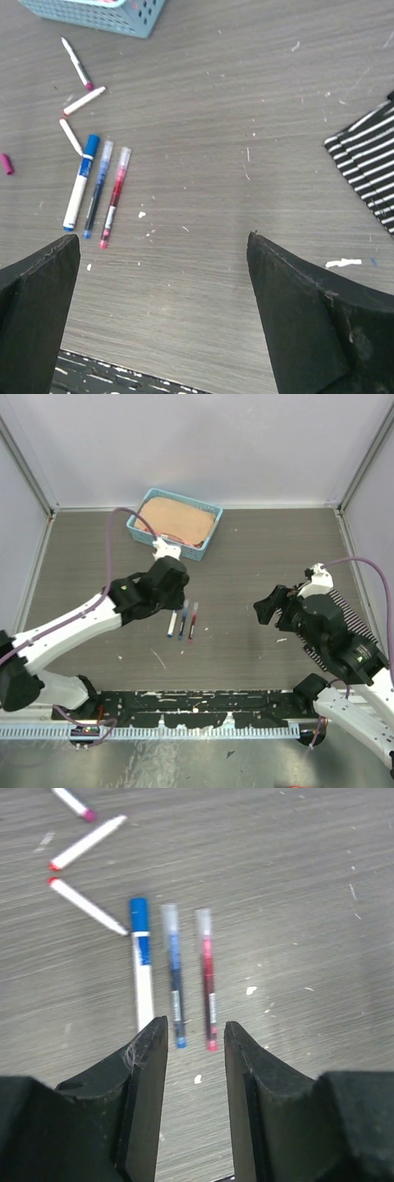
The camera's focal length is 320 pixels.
Which way, and how far, should the hand shift sideways to be centered on the black-and-white striped cloth seen at x=391, y=185? In cm, please. Answer in a sentence.
Answer: It's 21.5 cm right.
Please estimate how far the black-and-white striped cloth seen at x=391, y=185 lies ahead of the gripper tips along its pointing axis. In cm, please. Tell me briefly.
Answer: 12.2 cm or so.
